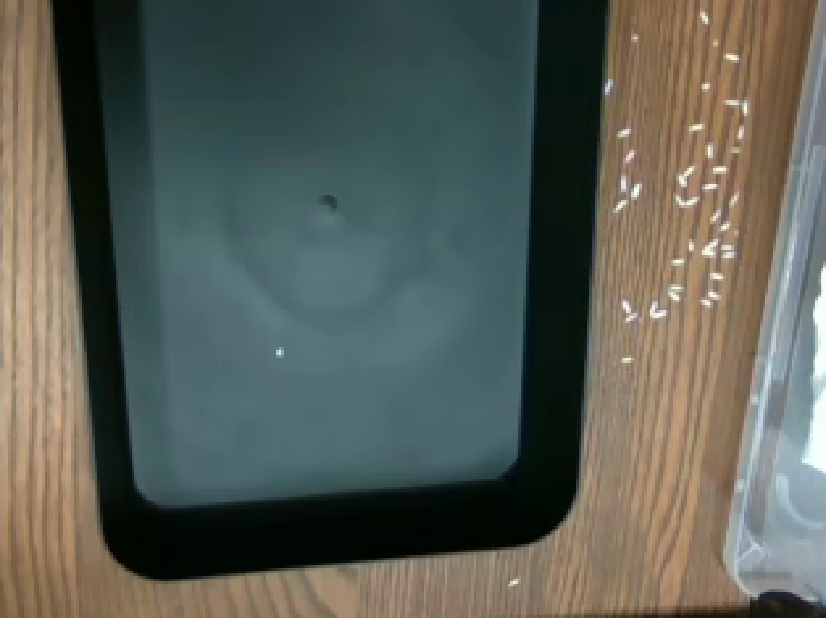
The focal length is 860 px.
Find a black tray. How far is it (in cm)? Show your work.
Pixel: (332, 6)
Endpoints: (74, 213), (593, 213)
Span in pixels = 593 - 74 = 519 px
Real span ~ 20.6 cm
Distance = focal length * real span / span in pixels = 860 * 20.6 / 519 = 34.1 cm
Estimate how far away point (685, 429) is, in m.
0.388
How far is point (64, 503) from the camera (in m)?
0.350
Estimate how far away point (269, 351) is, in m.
0.346
